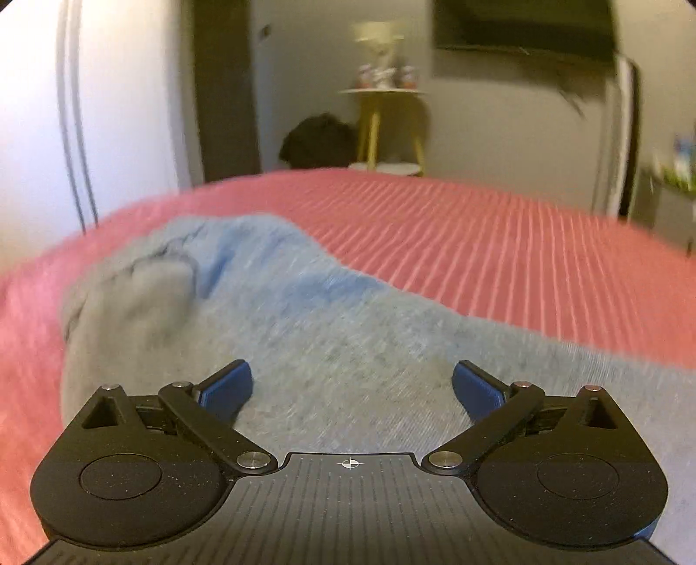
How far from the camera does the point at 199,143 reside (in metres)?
2.739

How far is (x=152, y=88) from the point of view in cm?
103.6

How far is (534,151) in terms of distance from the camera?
1.344 metres

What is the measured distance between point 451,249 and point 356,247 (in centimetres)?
9.6

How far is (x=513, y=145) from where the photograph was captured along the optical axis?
1397 mm

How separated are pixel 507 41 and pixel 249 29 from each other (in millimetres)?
1954

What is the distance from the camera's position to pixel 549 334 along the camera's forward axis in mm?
204

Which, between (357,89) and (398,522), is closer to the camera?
(398,522)

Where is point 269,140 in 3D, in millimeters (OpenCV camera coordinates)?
(-622, -1163, 2308)

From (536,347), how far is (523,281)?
0.106 m

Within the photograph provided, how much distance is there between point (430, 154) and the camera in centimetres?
168.0

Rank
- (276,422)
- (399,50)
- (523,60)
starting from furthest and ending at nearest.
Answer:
(399,50)
(523,60)
(276,422)

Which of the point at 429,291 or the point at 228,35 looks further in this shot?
the point at 228,35

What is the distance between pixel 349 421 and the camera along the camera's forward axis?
0.139 meters

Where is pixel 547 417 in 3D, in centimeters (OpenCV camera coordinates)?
(5.8, 3.7, 7.6)

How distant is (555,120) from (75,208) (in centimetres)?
226.5

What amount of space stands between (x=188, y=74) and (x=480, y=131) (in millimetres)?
2740

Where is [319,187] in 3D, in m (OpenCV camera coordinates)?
(-0.045, -0.159, 0.492)

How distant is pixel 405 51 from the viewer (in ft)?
4.725

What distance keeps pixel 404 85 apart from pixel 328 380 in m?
1.535

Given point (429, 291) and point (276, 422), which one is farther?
point (429, 291)

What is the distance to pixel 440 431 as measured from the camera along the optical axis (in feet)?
0.440

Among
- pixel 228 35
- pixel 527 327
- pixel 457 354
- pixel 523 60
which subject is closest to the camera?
pixel 457 354
